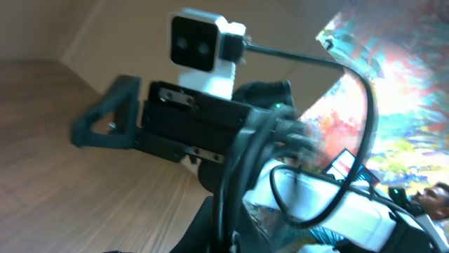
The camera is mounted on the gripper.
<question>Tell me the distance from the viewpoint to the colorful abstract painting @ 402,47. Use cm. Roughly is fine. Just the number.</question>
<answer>215</answer>
